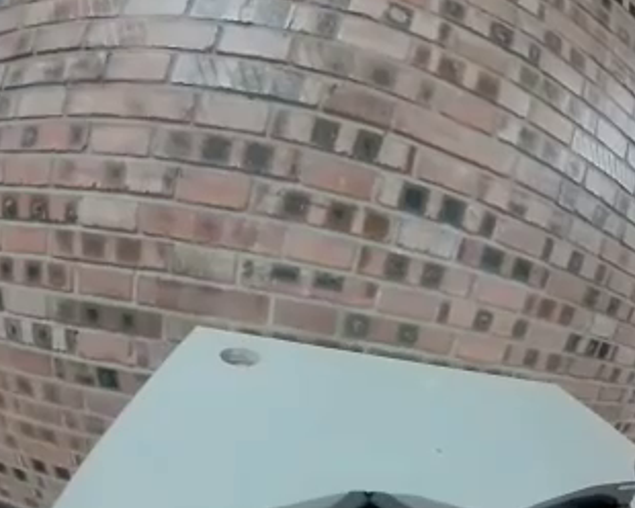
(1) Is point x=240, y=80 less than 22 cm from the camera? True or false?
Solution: False
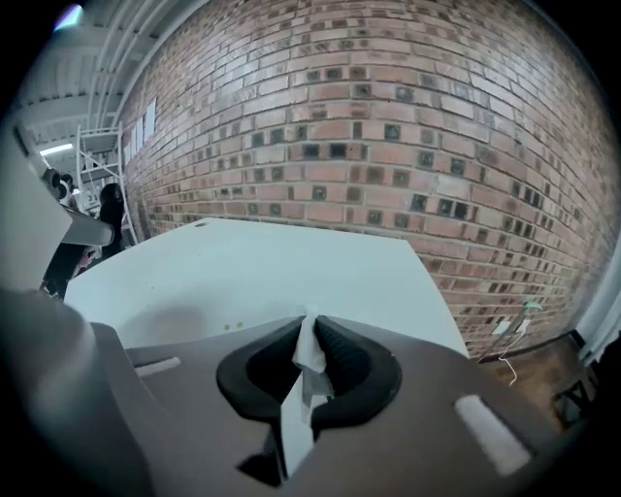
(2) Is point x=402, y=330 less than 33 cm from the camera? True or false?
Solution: True
